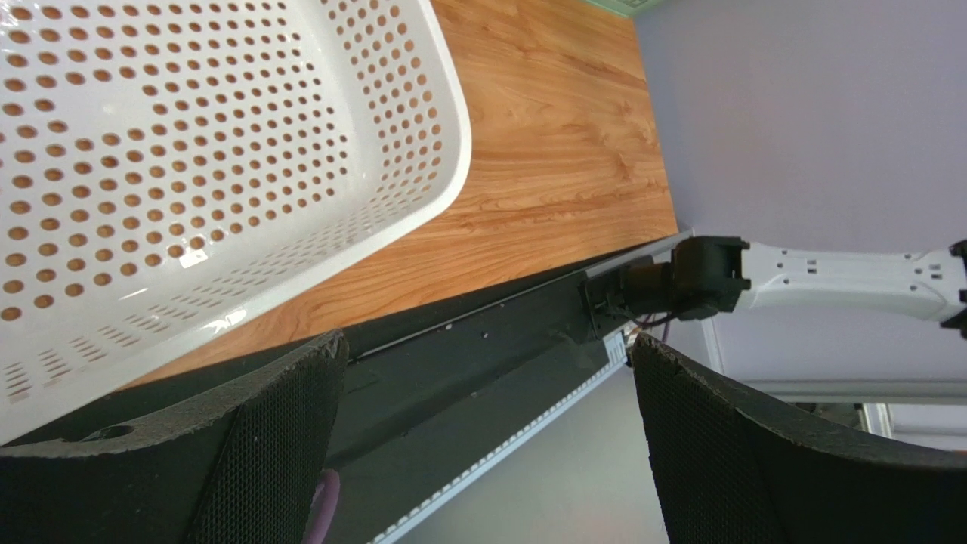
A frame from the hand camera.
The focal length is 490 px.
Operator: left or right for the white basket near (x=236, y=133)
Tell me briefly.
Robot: My answer: left.
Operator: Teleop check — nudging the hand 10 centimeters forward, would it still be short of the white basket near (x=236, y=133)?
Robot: yes
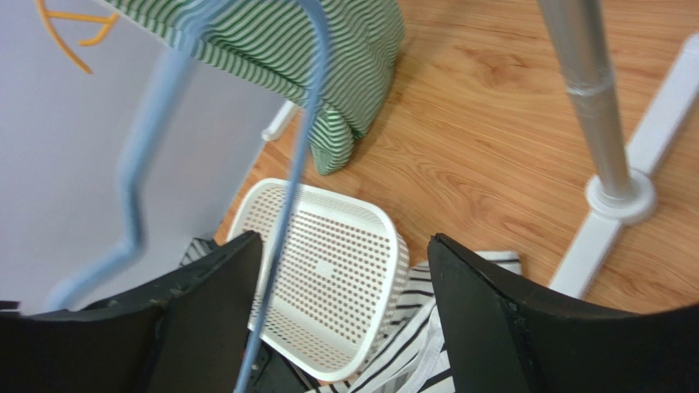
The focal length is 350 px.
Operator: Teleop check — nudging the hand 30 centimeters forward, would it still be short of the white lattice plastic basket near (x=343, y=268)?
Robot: no
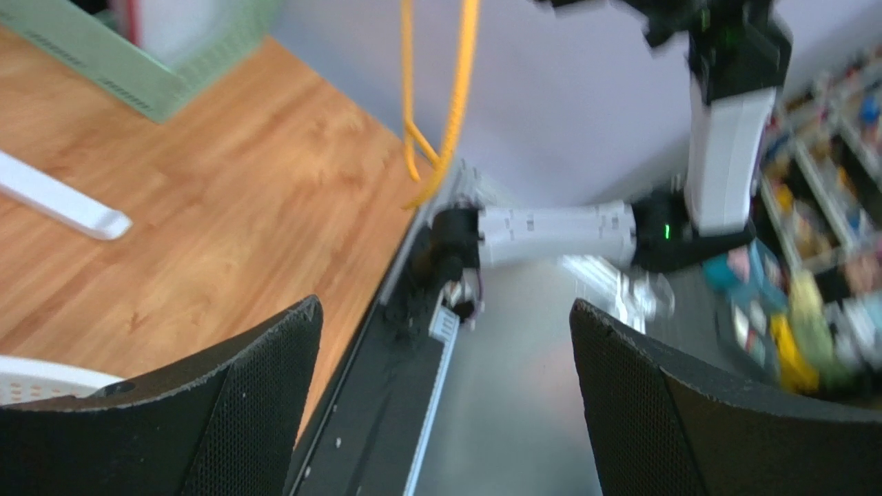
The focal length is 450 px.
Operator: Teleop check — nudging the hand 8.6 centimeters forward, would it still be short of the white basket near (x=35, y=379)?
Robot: no
